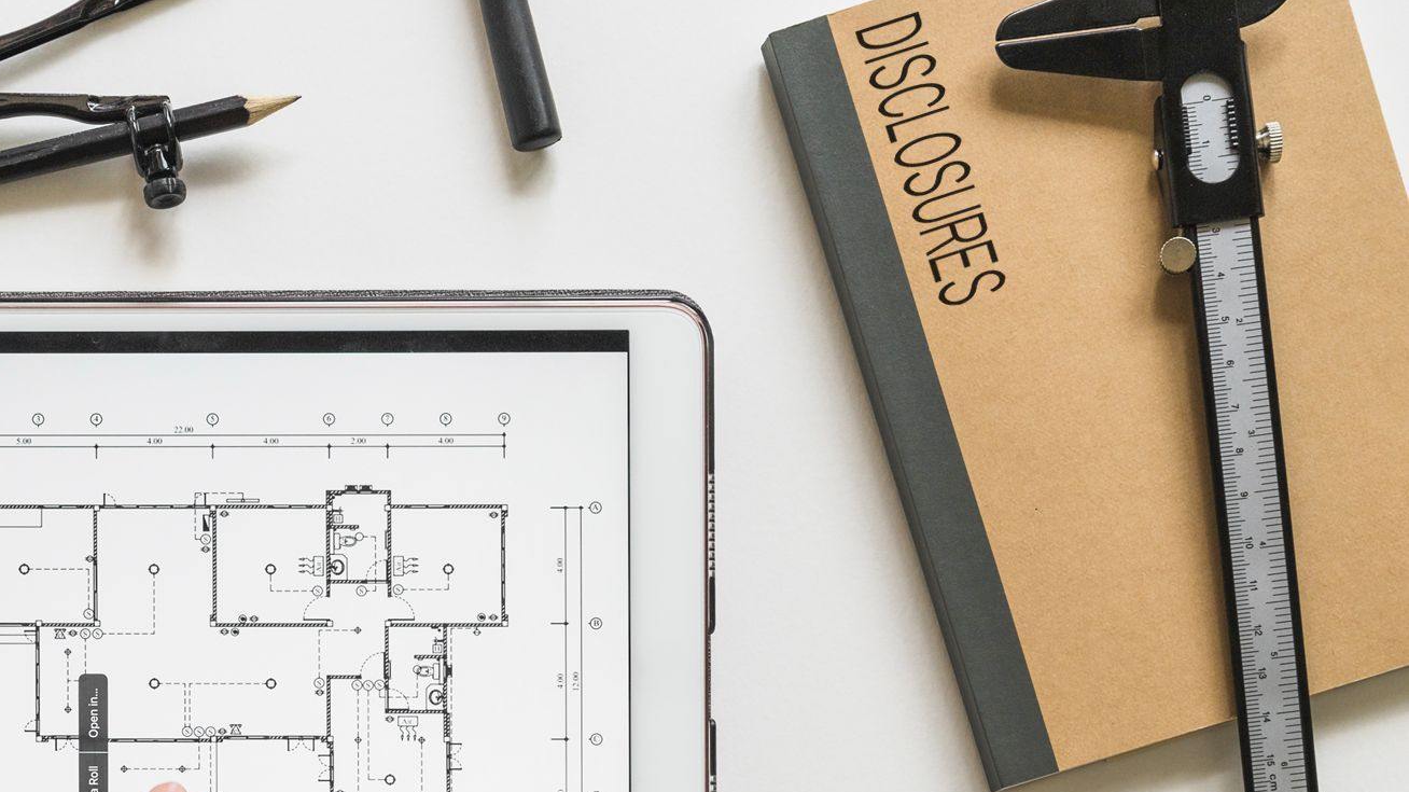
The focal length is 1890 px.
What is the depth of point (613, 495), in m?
0.44
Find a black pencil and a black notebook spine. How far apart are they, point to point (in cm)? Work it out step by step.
Black pencil: at (102, 142), depth ~ 44.1 cm
Black notebook spine: at (907, 407), depth ~ 44.8 cm
Difference in the image plane ~ 19.8 cm
Depth difference = 44.8 - 44.1 = 0.7 cm
Straight-line distance = sqrt(difference in the image plane**2 + depth difference**2) = sqrt(19.8**2 + 0.7**2) = 19.8 cm
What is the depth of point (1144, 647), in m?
0.45
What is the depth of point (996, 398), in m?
0.45
